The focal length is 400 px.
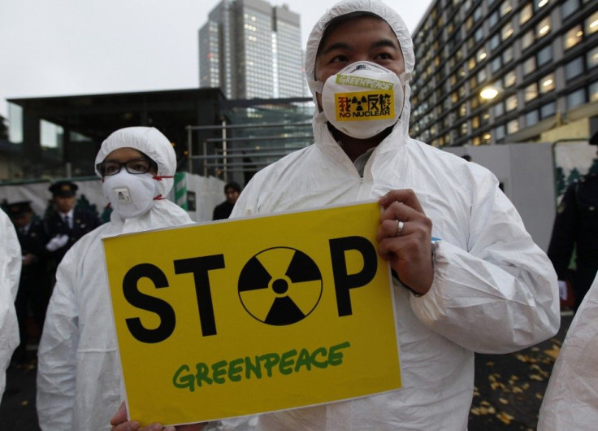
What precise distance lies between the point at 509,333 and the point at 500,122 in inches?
2482

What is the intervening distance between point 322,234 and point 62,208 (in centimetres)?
532

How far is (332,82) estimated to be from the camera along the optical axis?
114 centimetres

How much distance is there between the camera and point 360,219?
3.31 ft

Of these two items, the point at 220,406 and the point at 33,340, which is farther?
the point at 33,340

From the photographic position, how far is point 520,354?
459cm

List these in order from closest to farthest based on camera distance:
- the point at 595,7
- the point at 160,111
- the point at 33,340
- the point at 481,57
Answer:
the point at 33,340 < the point at 160,111 < the point at 595,7 < the point at 481,57

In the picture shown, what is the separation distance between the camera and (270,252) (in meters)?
1.04

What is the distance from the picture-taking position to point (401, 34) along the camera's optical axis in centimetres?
129

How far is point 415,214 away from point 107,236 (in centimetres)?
79

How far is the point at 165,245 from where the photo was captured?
107 cm

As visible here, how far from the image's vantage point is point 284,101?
9.13 meters

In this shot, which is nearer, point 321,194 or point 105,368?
point 321,194

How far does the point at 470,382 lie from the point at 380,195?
566 mm

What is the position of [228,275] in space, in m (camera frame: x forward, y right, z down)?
(1.05, -0.18, 0.16)

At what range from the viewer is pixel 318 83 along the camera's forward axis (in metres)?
1.27

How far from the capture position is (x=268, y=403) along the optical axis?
1.03 m

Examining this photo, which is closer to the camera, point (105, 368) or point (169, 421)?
point (169, 421)

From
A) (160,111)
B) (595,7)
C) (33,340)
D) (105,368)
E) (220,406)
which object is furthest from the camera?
(595,7)

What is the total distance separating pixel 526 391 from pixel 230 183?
4822 millimetres

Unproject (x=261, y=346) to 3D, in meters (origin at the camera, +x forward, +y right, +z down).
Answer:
(1.04, -0.10, 0.34)

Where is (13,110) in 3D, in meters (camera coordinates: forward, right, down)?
(12.62, -9.01, -3.32)

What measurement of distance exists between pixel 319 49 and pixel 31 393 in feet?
15.5
